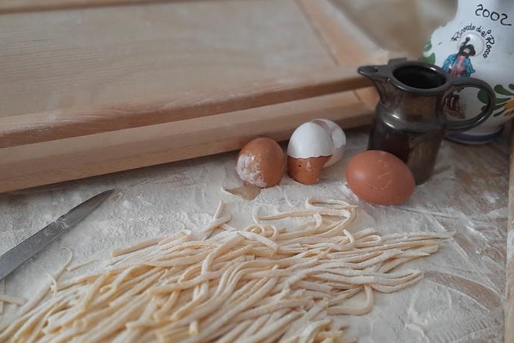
Judging by eye, the white eggshell half @ (335, 139) is 28.3in from the camera.
The camera sees the speckled egg @ (380, 178) at a depth of 26.7in.
Between the spot at (148, 13) and the wooden slat @ (122, 114), the one lying at greater depth is the spot at (148, 13).
The camera is separated from the dark metal jug @ (418, 110) by 27.0in.
Straight-line distance, the white eggshell half @ (335, 139) to the wooden slat @ (122, 114): 7.3in.
